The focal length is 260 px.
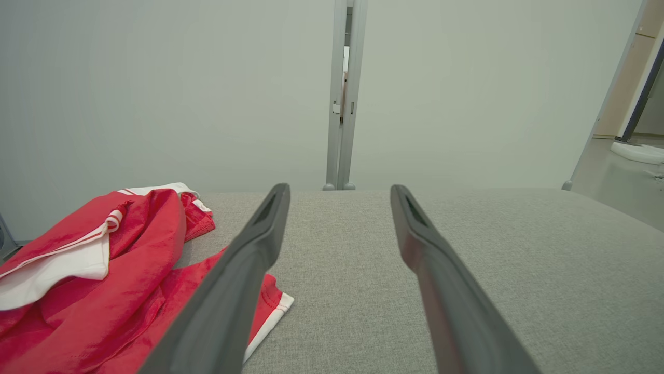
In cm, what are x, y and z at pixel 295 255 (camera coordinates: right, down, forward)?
(-4.5, 9.5, 31.9)

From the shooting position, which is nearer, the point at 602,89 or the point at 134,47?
the point at 134,47

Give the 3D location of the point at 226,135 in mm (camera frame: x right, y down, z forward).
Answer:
(-295, -124, 713)

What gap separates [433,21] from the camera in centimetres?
68.3

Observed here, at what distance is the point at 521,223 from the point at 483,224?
0.257 feet

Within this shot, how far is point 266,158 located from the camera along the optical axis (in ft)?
2.486

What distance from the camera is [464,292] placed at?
0.064 meters

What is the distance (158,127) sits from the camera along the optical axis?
67.3 cm

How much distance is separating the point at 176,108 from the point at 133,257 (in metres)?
0.539

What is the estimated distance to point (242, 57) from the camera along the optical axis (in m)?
0.641

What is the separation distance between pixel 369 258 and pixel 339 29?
0.594 meters

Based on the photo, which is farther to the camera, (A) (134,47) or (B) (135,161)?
(B) (135,161)

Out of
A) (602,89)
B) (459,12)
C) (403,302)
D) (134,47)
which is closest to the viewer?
(403,302)

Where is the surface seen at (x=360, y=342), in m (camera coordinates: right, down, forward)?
(0.027, 0.147, 0.228)

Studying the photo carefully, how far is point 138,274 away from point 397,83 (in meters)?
0.728

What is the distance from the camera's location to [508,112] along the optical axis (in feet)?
2.727

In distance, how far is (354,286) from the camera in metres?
0.281

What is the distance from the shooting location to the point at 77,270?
223mm

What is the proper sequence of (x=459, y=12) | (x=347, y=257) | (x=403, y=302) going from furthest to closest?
(x=459, y=12), (x=347, y=257), (x=403, y=302)

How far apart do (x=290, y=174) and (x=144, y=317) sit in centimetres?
58.9

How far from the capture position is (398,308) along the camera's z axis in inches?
10.16

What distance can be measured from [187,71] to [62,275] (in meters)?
0.564

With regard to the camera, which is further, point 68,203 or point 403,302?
point 68,203
